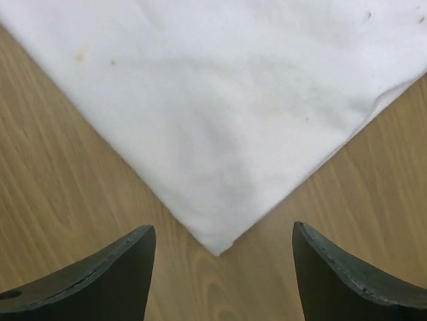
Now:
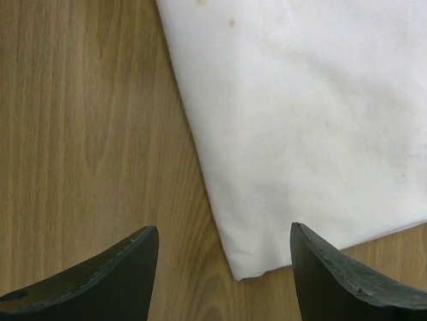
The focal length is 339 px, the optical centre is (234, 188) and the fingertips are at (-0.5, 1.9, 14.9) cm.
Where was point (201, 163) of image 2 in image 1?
[146, 182]
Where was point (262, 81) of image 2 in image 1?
[161, 98]
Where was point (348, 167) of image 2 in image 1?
[259, 133]
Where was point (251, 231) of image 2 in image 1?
[208, 216]
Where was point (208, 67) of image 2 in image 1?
[113, 107]
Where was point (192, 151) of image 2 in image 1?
[136, 176]
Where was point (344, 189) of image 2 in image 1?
[265, 152]
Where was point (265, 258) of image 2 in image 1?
[228, 231]
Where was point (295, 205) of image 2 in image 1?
[231, 182]
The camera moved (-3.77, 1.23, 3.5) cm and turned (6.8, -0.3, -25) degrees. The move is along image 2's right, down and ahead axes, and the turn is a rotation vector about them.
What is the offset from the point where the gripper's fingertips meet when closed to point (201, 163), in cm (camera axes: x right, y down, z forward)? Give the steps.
In image 1: (146, 182)
Lens distortion: small
Corrected for the turn = (146, 182) rotated by (-6.8, 0.3, 25) degrees = (150, 185)
Parallax in x = 150 − 201 = -51 px
Pixels from centre = 150 − 234 = -84 px
Depth = (focal length × move right − pixels from centre × move ahead) ÷ parallax = (339 × (-3.77) − (-84) × 3.5) ÷ (-51) = (-1278.03 − (-294)) ÷ (-51) = -984.03 ÷ (-51) = 19.3 cm
Right of the camera = (x − centre x) × depth ÷ focal length = (201 − 234) × 19.3 ÷ 339 = -1.9 cm
Down from the camera = (y − centre y) × depth ÷ focal length = (163 − 188) × 19.3 ÷ 339 = -1.4 cm
Offset = (right, down, depth) − fingertips = (-1.9, -1.4, 19.3) − (-0.5, 1.9, 14.9) = (-1.4, -3.3, 4.4) cm
Is that point where the fingertips would close? no
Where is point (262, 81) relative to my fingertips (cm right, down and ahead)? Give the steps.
In image 1: (161, 98)
Lens distortion: small
Corrected for the turn = (161, 98) rotated by (-6.8, 0.3, 25) degrees = (200, 118)
Parallax in x = 200 − 262 = -62 px
Pixels from centre = 200 − 234 = -34 px
Depth = (focal length × move right − pixels from centre × move ahead) ÷ parallax = (339 × (-3.77) − (-34) × 3.5) ÷ (-62) = (-1278.03 − (-119)) ÷ (-62) = -1159.03 ÷ (-62) = 18.7 cm
Right of the camera = (x − centre x) × depth ÷ focal length = (262 − 234) × 18.7 ÷ 339 = 1.5 cm
Down from the camera = (y − centre y) × depth ÷ focal length = (81 − 188) × 18.7 ÷ 339 = -5.9 cm
Offset = (right, down, depth) − fingertips = (1.5, -5.9, 18.7) − (-0.5, 1.9, 14.9) = (2.0, -7.8, 3.8) cm
Is that point where the fingertips would close? no
